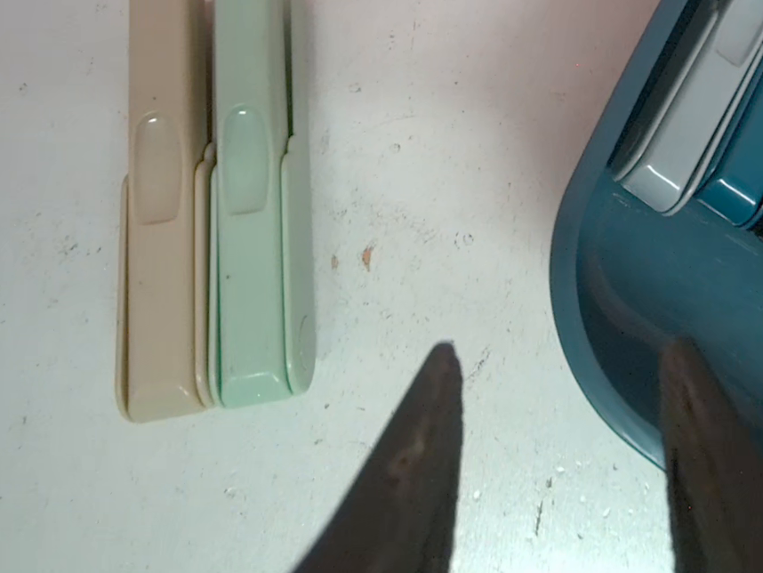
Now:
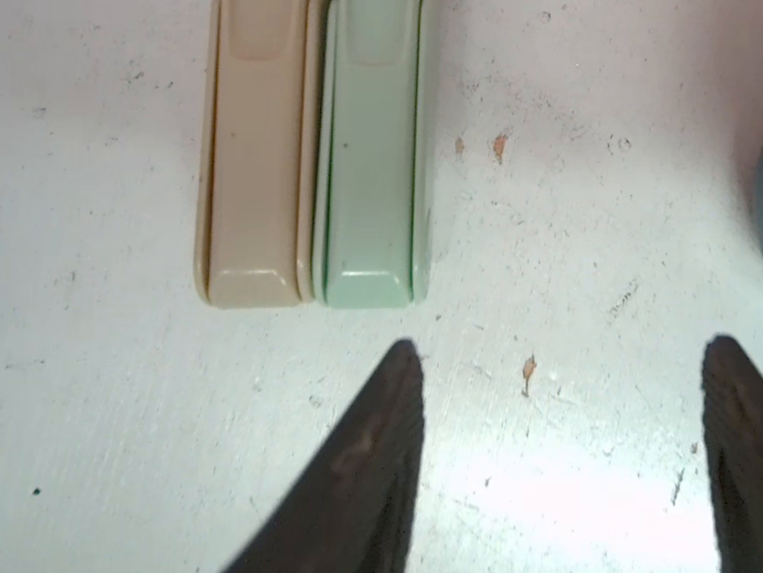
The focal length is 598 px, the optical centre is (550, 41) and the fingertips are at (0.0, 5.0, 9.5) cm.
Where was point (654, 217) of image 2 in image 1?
[498, 294]
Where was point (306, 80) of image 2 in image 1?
[196, 232]
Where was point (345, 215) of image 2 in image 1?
[232, 332]
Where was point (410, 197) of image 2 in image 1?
[282, 309]
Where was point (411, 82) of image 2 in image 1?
[277, 220]
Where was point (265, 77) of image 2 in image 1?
[164, 235]
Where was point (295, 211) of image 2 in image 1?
[193, 335]
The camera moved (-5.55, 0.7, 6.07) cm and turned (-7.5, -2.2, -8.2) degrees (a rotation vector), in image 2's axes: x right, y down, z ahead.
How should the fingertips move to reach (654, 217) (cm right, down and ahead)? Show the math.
Same point in image 1: (498, 294)
Lens distortion: small
Corrected for the turn = (498, 294) rotated by (7.5, 2.2, 8.2) degrees = (494, 198)
Parallax in x = 494 - 654 = -160 px
Pixels from centre = 494 - 550 = -56 px
Depth = (focal length * move right - pixels from centre * move ahead) / parallax = (598 * (-5.55) - (-56) * 6.07) / (-160) = (-3318.9 - (-339.92)) / (-160) = -2978.98 / (-160) = 18.6 cm
Right of the camera ≈ 3.3 cm
Down from the camera ≈ 5.1 cm
Offset = (right, down, depth) - fingertips = (3.3, 5.1, 18.6) - (0.0, 5.0, 9.5) = (3.3, 0.1, 9.1) cm
Would closing now pinch that exact spot? no
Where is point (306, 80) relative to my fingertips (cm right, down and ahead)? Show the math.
Same point in image 1: (196, 232)
Lens distortion: small
Corrected for the turn = (196, 232) rotated by (7.5, 2.2, 8.2) degrees = (218, 98)
Parallax in x = 218 - 306 = -88 px
Pixels from centre = 218 - 550 = -332 px
Depth = (focal length * move right - pixels from centre * move ahead) / parallax = (598 * (-5.55) - (-332) * 6.07) / (-88) = (-3318.9 - (-2015.24)) / (-88) = -1303.66 / (-88) = 14.8 cm
Right of the camera = (x - centre x) * depth / focal length = (306 - 550) * 14.8 / 598 = -6.0 cm
Down from the camera = (y - centre y) * depth / focal length = (80 - 41) * 14.8 / 598 = 1.0 cm
Offset = (right, down, depth) - fingertips = (-6.0, 1.0, 14.8) - (0.0, 5.0, 9.5) = (-6.0, -4.0, 5.3) cm
Would closing now pinch that exact spot? no
